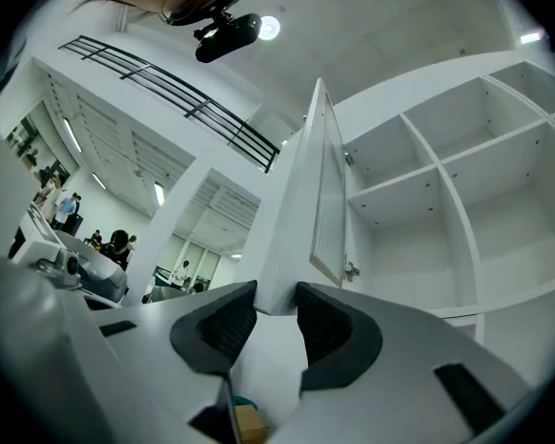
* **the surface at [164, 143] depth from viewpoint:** 134.0 cm.
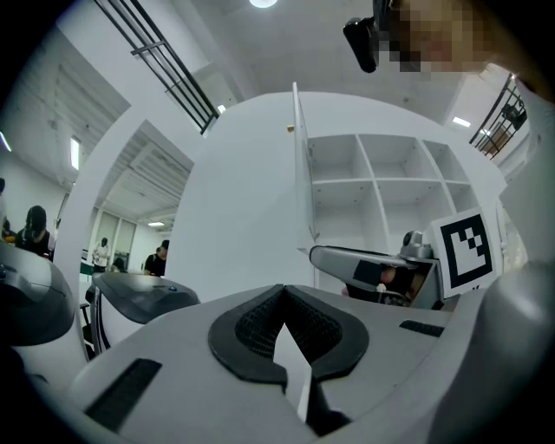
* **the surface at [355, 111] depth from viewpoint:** 98.0 cm.
